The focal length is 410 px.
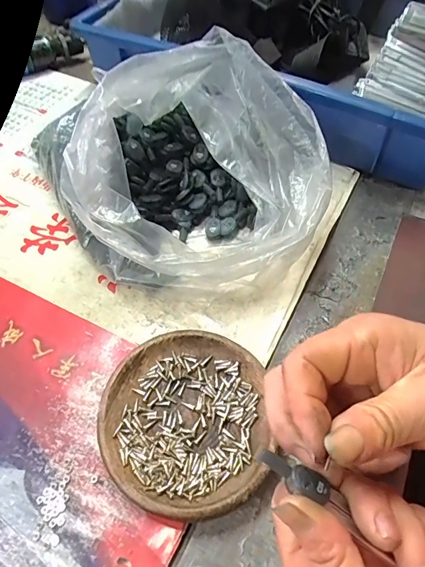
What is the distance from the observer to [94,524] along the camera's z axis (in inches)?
9.37

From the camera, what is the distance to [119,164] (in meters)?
0.308

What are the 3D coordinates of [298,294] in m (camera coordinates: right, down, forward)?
(0.068, 0.009, 0.325)

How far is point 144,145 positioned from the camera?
379 millimetres

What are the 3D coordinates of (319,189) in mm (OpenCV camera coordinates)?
(84, -74, 321)

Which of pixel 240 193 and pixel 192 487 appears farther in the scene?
pixel 240 193

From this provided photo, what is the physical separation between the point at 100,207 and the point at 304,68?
0.264 m

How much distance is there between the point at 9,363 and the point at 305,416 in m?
0.225

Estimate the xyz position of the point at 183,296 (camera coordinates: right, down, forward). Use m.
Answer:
(-0.023, 0.010, 0.328)

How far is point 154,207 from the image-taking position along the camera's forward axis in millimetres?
361

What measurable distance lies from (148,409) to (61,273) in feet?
0.482

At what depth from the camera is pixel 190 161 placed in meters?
0.380

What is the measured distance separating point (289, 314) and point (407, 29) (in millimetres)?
329

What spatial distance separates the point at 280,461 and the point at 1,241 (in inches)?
12.08

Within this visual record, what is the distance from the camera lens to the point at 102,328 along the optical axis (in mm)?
312

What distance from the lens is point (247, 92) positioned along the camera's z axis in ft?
1.103

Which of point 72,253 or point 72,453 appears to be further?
point 72,253

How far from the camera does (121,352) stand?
300mm

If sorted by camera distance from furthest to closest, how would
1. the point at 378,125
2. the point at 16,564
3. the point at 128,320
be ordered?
1. the point at 378,125
2. the point at 128,320
3. the point at 16,564

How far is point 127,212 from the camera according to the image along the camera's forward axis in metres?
0.308

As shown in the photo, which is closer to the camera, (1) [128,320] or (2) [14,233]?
(1) [128,320]

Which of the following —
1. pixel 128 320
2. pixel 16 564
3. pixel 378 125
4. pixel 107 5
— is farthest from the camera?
pixel 107 5

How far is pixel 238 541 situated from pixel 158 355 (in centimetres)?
12.3
